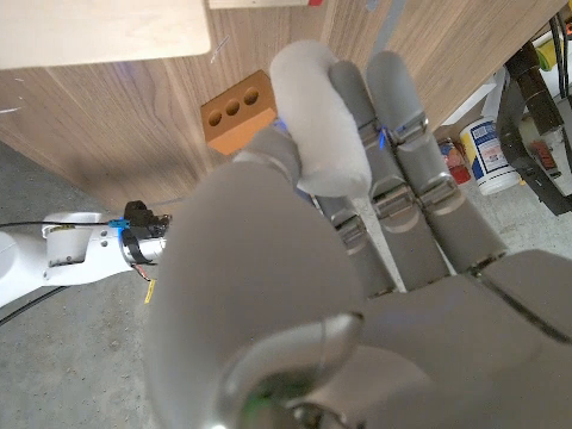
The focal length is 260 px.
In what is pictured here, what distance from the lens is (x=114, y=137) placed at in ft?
1.310

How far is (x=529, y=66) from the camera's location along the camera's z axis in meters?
0.433

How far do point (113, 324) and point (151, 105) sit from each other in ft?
2.051

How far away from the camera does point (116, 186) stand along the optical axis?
0.522 meters

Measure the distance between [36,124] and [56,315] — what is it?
603 mm

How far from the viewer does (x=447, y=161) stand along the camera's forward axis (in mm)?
866

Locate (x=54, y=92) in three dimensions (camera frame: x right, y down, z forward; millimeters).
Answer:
(-244, -118, 315)

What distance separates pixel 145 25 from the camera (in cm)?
15.2

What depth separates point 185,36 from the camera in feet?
0.526

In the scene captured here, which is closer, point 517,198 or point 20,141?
point 20,141

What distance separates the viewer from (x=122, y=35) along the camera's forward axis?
6.06 inches

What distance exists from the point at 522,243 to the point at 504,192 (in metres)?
0.200

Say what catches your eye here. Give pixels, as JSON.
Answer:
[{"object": "white bandage", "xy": [317, 119]}]

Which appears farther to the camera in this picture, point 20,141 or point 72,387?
point 72,387

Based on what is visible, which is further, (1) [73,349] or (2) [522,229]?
(2) [522,229]

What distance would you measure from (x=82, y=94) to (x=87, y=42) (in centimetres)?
21.1

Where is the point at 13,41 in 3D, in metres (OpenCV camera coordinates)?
(-0.131, -0.077, 0.148)

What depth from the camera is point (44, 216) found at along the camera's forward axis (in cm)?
84.2
